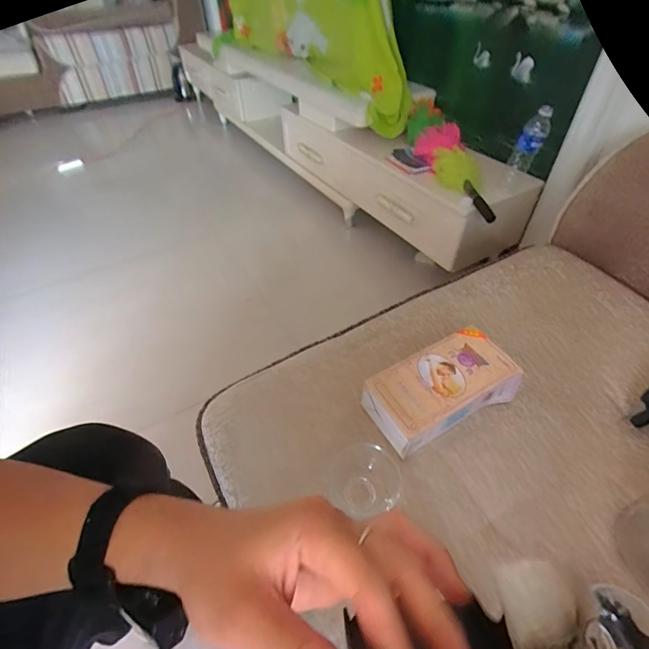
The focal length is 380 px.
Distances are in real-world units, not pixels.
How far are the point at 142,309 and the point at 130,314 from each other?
0.089m

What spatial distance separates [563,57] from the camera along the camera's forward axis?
0.924 m

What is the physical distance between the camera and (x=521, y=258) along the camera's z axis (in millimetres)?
748

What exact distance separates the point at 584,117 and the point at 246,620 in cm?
122.4

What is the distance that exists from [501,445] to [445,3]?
1.296m

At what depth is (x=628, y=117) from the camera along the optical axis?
0.875 metres

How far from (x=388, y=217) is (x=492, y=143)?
38.2 cm

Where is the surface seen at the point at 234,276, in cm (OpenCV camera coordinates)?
(-43.6, -23.1, 183.5)

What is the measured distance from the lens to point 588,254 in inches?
28.86

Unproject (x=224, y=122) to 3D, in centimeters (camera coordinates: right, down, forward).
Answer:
(-57.0, -114.8, 214.1)

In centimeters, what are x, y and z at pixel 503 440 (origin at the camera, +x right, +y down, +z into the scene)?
(23.6, 15.3, 49.9)

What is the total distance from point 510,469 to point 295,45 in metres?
1.632

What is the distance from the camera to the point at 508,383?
1.677 ft

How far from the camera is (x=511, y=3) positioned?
3.222ft

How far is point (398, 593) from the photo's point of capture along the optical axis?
0.176 metres

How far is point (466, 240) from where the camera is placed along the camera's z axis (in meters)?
1.073

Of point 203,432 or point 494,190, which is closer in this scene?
point 203,432

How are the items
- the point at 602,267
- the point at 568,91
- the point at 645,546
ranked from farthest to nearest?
the point at 568,91 → the point at 602,267 → the point at 645,546

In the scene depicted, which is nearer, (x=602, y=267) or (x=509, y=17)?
(x=602, y=267)

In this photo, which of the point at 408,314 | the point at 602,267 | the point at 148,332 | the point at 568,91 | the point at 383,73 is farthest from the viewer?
the point at 148,332

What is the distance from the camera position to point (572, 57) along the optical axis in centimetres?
90.8

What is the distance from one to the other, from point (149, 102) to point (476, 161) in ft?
7.309

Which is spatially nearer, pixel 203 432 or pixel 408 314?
pixel 203 432
